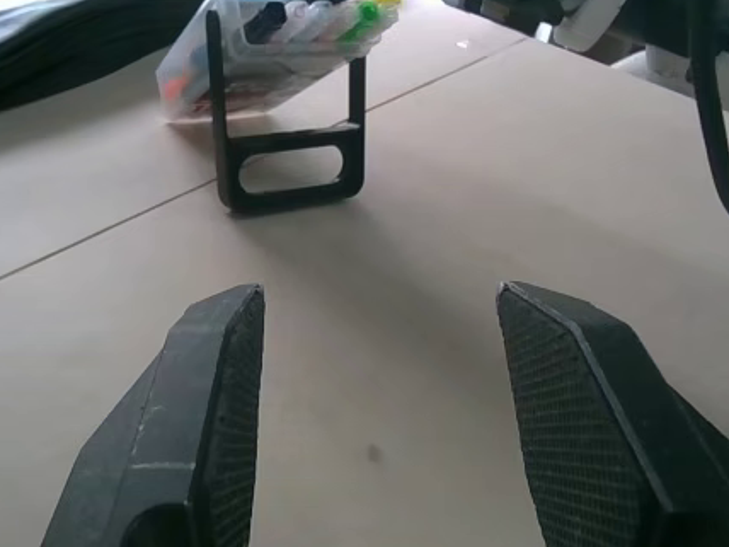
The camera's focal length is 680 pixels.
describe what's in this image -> Two dark gripper jaws are open over a pale surface, with a clear container of colorful markers or pens and a black frame in front of it near the top.
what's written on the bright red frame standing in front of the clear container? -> The frame is black, with no visible writing.
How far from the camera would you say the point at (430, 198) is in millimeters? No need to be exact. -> 361 millimeters or so.
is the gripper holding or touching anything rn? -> No, the jaws are open with nothing between them.
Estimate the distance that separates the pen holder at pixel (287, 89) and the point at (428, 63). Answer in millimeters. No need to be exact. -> Looks like 226 millimeters.
